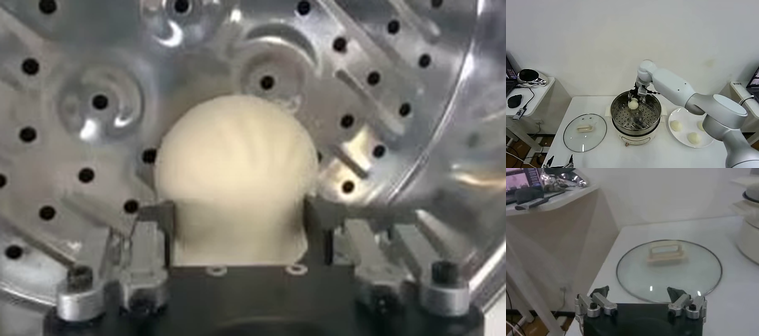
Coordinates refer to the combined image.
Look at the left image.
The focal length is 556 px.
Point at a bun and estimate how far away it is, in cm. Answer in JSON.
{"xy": [234, 162], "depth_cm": 22.3}
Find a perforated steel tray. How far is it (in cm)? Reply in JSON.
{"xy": [14, 22], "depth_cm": 20.8}
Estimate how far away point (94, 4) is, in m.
0.213
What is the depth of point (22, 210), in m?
0.226
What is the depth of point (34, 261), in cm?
23.3
